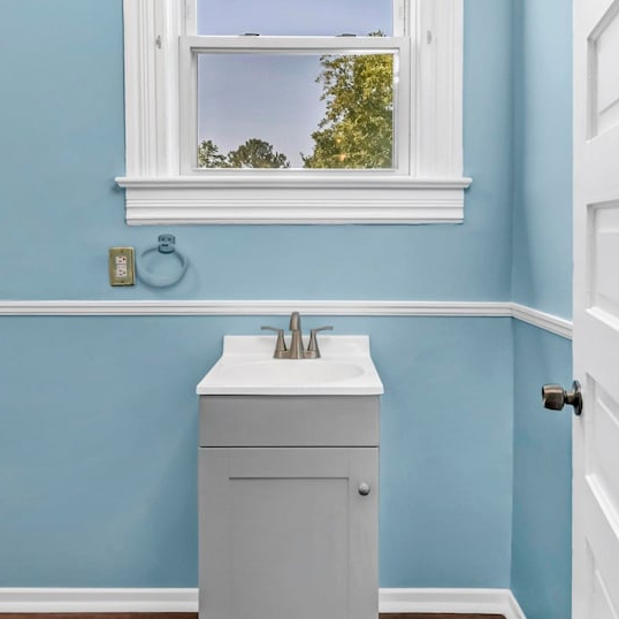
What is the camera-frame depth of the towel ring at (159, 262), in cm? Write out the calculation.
Edge pixels: (163, 234), (163, 291)
True size across the view ≈ 17.9 cm
Size in pixels = 291 - 234 = 57 px
Focal length ≈ 760 px
Distance from the camera = focal length * true size / size in pixels = 760 * 17.9 / 57 = 238.7 cm
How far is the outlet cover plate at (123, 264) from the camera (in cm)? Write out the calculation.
Edge pixels: (122, 246), (122, 287)
True size across the view ≈ 12.8 cm
Size in pixels = 287 - 246 = 41 px
Distance from the camera = focal length * true size / size in pixels = 760 * 12.8 / 41 = 237.3 cm
